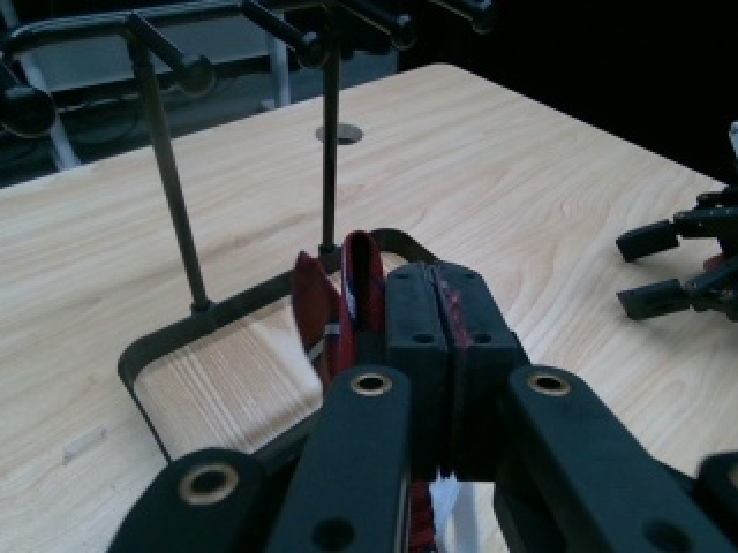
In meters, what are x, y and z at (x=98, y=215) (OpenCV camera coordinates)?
(-0.214, -0.048, 0.400)

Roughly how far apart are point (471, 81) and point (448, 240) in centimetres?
33.1

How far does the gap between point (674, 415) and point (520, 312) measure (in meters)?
0.110

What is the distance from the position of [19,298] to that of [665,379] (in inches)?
16.53

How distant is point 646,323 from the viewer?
1.125 ft

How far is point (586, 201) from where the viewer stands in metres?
0.450

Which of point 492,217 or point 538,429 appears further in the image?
point 492,217

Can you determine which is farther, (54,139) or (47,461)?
(54,139)

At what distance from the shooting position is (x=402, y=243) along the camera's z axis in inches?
14.14

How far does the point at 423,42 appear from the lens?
1472 mm

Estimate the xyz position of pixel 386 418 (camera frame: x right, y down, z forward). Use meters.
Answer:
(0.002, 0.018, 0.064)

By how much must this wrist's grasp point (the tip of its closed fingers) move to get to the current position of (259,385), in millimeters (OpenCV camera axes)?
(-73, 54, 168)

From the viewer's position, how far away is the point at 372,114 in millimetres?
556

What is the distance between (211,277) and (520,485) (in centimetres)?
31.5

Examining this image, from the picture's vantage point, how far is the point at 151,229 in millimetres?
391

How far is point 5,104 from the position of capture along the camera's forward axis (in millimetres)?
130

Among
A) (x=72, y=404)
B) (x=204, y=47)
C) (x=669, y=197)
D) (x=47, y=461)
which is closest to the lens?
(x=47, y=461)

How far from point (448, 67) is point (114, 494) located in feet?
2.019

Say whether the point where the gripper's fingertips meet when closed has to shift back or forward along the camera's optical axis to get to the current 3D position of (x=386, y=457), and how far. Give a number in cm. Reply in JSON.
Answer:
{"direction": "back", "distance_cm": 5.6}

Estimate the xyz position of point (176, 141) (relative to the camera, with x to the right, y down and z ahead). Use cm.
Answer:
(-18.6, -13.1, 48.9)

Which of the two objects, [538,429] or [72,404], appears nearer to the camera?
[538,429]

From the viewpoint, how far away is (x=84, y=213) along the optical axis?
401 millimetres

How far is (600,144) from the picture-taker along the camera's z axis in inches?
20.95

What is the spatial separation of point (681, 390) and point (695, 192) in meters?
0.257

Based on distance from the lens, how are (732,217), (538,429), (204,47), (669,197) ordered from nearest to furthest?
(538,429) → (732,217) → (669,197) → (204,47)

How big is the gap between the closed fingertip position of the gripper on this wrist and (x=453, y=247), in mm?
286

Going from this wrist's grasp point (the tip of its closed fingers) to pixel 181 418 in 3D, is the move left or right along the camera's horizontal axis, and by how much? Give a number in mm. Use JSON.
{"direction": "left", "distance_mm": 111}
